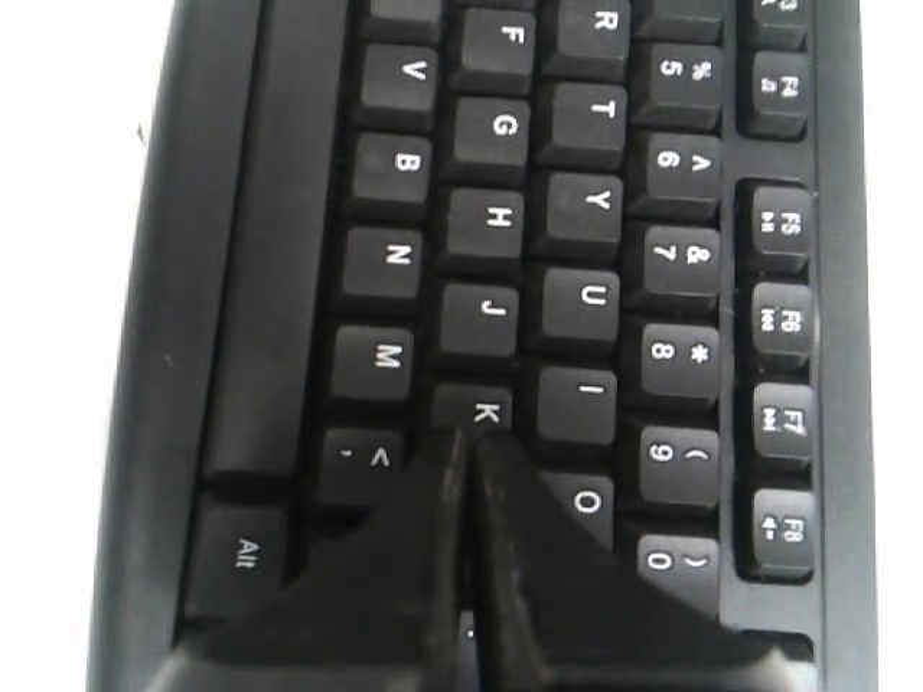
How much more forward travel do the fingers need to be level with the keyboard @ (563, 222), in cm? 3.5 centimetres.
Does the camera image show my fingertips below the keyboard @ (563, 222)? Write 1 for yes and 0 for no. 1.
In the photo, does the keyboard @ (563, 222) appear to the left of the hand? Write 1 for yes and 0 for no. 0
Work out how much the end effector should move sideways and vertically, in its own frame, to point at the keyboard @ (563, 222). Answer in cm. 1.9 centimetres to the right, then 4.2 centimetres up.
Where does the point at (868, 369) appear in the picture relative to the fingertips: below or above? Above.
